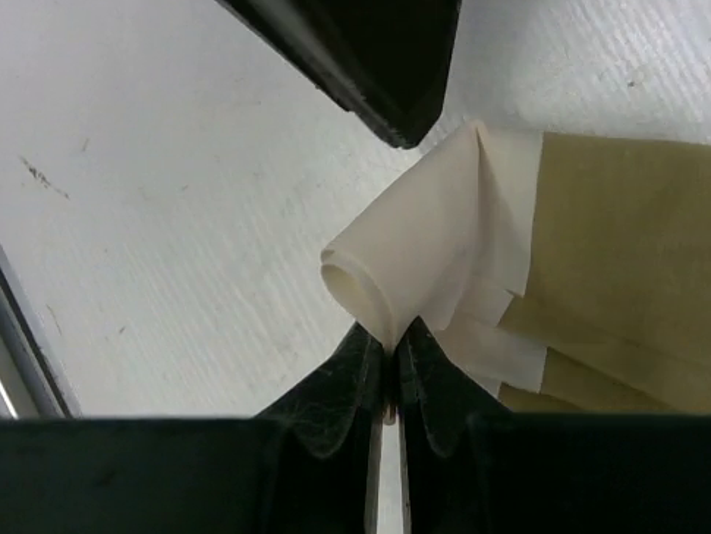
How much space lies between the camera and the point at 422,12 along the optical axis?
11.2cm

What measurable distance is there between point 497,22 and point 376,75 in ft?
0.210

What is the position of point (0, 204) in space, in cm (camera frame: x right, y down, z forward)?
(-14.8, -2.6, 24.8)

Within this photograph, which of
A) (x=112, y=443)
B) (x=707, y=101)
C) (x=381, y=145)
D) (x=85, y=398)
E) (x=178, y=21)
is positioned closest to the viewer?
(x=112, y=443)

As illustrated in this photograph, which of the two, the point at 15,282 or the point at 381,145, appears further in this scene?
the point at 15,282

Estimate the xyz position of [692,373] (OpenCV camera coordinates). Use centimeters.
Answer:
(8.8, 2.8, 14.6)

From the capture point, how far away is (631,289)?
0.147 m

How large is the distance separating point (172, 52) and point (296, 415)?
6.40 inches

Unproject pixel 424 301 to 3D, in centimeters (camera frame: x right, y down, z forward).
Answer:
(1.7, 0.8, 13.7)

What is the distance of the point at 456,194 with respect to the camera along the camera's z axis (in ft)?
0.477

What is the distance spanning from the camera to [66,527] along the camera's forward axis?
0.031 metres

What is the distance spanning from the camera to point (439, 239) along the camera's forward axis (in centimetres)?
14.1

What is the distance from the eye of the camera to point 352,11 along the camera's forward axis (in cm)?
10.0

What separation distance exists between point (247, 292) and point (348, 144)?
0.065 metres

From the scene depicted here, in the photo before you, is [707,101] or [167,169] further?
[167,169]

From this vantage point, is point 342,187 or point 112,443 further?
point 342,187

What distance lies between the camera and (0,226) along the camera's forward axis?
0.824 feet

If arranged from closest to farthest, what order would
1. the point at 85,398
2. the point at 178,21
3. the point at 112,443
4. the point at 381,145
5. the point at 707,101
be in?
1. the point at 112,443
2. the point at 707,101
3. the point at 381,145
4. the point at 178,21
5. the point at 85,398

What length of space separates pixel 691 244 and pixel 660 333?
0.025 meters

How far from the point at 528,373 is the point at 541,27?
0.098 meters

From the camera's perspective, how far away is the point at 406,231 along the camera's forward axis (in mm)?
135

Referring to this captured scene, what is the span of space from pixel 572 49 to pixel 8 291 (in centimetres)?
24.5

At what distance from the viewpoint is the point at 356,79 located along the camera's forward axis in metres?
0.110
